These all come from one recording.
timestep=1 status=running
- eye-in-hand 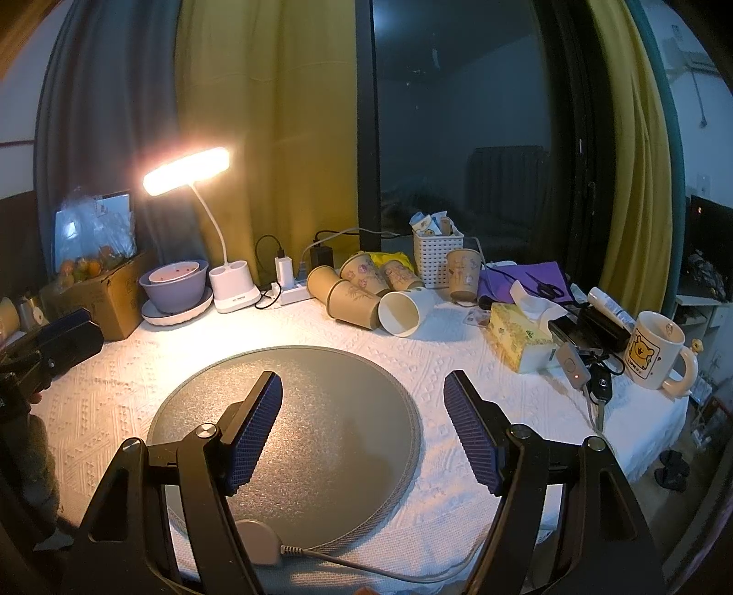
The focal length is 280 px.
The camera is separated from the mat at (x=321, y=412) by 0.29m.
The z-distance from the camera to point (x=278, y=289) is 0.57m.
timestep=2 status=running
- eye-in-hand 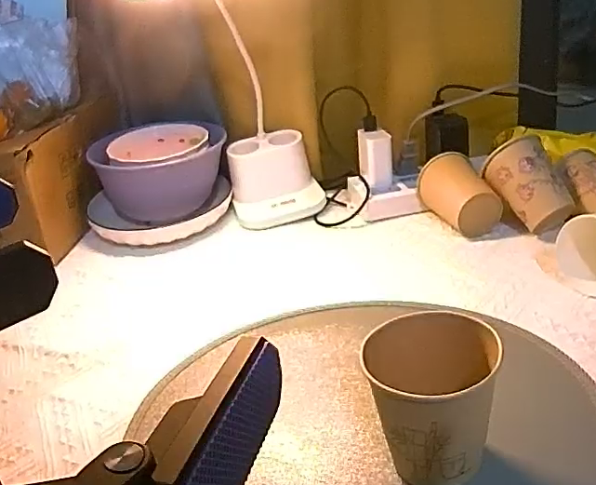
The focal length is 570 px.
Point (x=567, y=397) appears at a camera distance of 0.34m.
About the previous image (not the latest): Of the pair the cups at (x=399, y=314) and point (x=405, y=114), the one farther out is point (x=405, y=114).
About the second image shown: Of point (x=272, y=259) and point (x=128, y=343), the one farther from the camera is point (x=272, y=259).
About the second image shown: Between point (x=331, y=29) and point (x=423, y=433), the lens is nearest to point (x=423, y=433).
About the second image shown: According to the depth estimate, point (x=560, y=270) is 0.45m from the camera.
